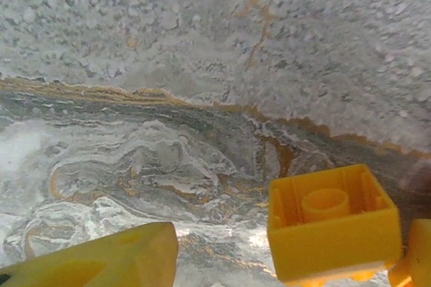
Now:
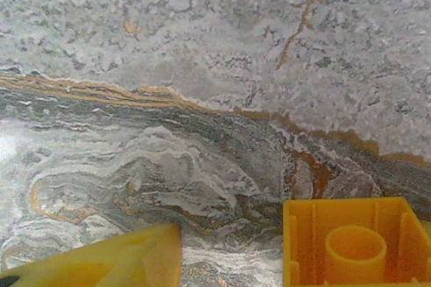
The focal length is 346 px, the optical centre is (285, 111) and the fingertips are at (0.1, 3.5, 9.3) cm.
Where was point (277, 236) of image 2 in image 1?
[253, 209]
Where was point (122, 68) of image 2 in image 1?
[125, 74]
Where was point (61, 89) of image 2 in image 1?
[76, 93]
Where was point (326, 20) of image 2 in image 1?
[282, 32]
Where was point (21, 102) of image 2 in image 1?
[45, 105]
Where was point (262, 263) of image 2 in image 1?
[242, 233]
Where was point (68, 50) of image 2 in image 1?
[82, 62]
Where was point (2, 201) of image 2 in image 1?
[26, 188]
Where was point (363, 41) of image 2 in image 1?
[311, 47]
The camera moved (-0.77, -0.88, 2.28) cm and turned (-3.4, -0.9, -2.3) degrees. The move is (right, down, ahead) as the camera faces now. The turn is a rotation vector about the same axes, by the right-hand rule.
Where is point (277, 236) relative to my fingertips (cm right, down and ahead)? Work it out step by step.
Same point in image 1: (253, 209)
Lens distortion: small
With the camera's turn undone = (253, 209) rotated by (3.4, 0.9, 2.3) degrees = (255, 186)
Shift in y = 186 - 236 = -50 px
Pixels from centre = 186 - 111 = 75 px
Depth = (focal length * move down - pixels from centre * move ahead) / shift = (346 * (-0.88) - 75 * 2.28) / (-50) = (-304.48 - 171) / (-50) = -475.48 / (-50) = 9.5 cm
Right of the camera = (x - centre x) * depth / focal length = (277 - 285) * 9.5 / 346 = -0.2 cm
Down from the camera = (y - centre y) * depth / focal length = (236 - 111) * 9.5 / 346 = 3.4 cm
From the fingertips = (right, down, depth) - fingertips = (-0.2, 3.4, 9.5) - (0.1, 3.5, 9.3) = (-0.3, -0.1, 0.2) cm
Would closing now pinch that exact spot? yes
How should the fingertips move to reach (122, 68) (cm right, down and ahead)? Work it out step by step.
Same point in image 1: (125, 74)
Lens distortion: small
With the camera's turn undone = (125, 74) rotated by (3.4, 0.9, 2.3) degrees = (132, 47)
Shift in y = 47 - 68 = -21 px
Pixels from centre = 47 - 111 = -64 px
Depth = (focal length * move down - pixels from centre * move ahead) / shift = (346 * (-0.88) - (-64) * 2.28) / (-21) = (-304.48 - (-145.92)) / (-21) = -158.56 / (-21) = 7.6 cm
Right of the camera = (x - centre x) * depth / focal length = (122 - 285) * 7.6 / 346 = -3.6 cm
Down from the camera = (y - centre y) * depth / focal length = (68 - 111) * 7.6 / 346 = -0.9 cm
From the fingertips = (right, down, depth) - fingertips = (-3.6, -0.9, 7.6) - (0.1, 3.5, 9.3) = (-3.7, -4.4, -1.7) cm
Would closing now pinch that exact spot? no
